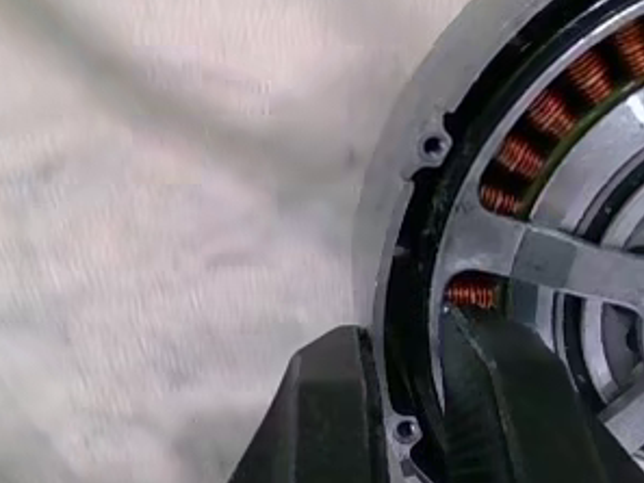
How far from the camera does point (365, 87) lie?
0.137 m

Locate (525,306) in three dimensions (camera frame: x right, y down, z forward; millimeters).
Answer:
(28, 9, 118)

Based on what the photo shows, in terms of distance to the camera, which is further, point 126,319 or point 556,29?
point 126,319

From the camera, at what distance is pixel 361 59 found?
13.7cm

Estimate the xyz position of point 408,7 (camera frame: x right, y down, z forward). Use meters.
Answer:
(0.014, -0.037, 0.137)

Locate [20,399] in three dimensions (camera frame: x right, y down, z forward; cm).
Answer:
(-4.7, 2.5, 13.4)

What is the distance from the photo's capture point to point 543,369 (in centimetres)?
8.2

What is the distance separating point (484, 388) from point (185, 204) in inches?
2.71

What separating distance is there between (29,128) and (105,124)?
0.036 feet

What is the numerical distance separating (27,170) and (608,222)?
0.084m

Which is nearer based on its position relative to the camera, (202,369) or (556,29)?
(556,29)

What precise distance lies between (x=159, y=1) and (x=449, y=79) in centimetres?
4.6

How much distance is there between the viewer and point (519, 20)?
10.9cm

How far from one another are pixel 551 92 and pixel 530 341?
0.125 feet

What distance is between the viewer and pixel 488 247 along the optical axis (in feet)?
0.370

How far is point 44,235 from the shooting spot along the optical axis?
131 millimetres

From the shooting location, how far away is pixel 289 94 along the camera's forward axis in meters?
0.135

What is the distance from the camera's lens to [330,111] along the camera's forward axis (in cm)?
13.7

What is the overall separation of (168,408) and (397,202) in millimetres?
54

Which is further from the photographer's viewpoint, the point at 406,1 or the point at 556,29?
the point at 406,1

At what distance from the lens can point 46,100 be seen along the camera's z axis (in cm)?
12.8
